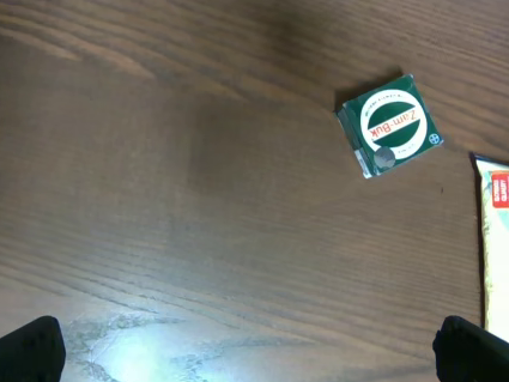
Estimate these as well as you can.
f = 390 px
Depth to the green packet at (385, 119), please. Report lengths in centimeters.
approximately 30.6 centimeters

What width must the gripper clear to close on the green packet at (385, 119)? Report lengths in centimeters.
approximately 6.5 centimeters

